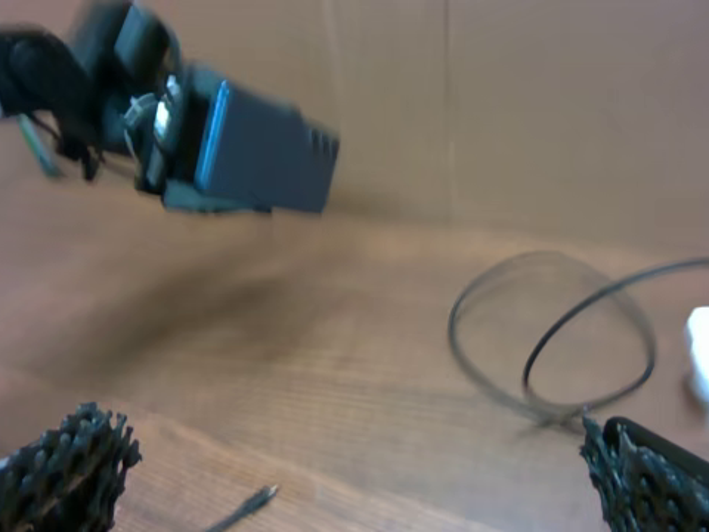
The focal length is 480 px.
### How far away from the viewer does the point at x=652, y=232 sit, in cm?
54.6 cm from the camera.

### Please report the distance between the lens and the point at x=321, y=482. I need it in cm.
Around 39.6 cm.

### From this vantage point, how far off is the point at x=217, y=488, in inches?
Around 15.9 in.

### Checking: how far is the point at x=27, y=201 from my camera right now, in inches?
About 35.8 in.

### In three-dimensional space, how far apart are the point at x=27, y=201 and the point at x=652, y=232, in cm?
Approximately 103.2 cm.

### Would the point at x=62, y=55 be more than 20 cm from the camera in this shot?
yes

